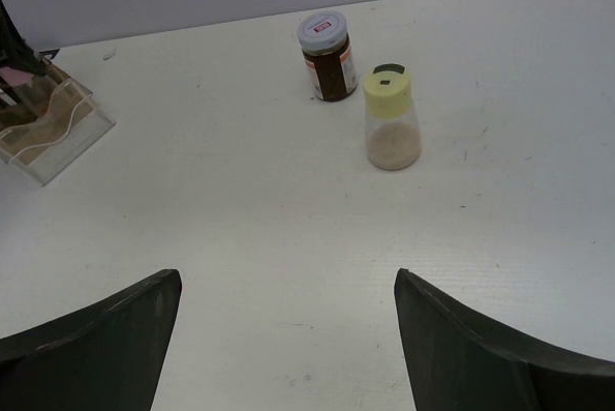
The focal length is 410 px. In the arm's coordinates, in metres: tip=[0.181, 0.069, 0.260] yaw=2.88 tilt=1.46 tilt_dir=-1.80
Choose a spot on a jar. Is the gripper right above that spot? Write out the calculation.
Jar: at (325, 40)
Going straight down, the gripper lands at: (371, 404)
Offset right in the image: about -0.010 m
Offset up in the image: about 0.386 m
Image right, in the arm's axes = (cos(yaw), sin(yaw)) = (cos(2.88), sin(2.88)) = (-0.966, 0.259)
Image up, in the arm's axes = (-sin(yaw), cos(yaw)) = (-0.259, -0.966)
Move = offset right * image right + offset up * image up = -0.010 * (-0.966, 0.259) + 0.386 * (-0.259, -0.966) = (-0.090, -0.375) m
Goal = tip + move = (0.181, 0.069) + (-0.090, -0.375) = (0.091, -0.306) m
Distance to move = sqrt((-0.090)^2 + (-0.375)^2) = 0.386 m
Lined up (within 0.02 m)? 0.386 >= 0.02, so no
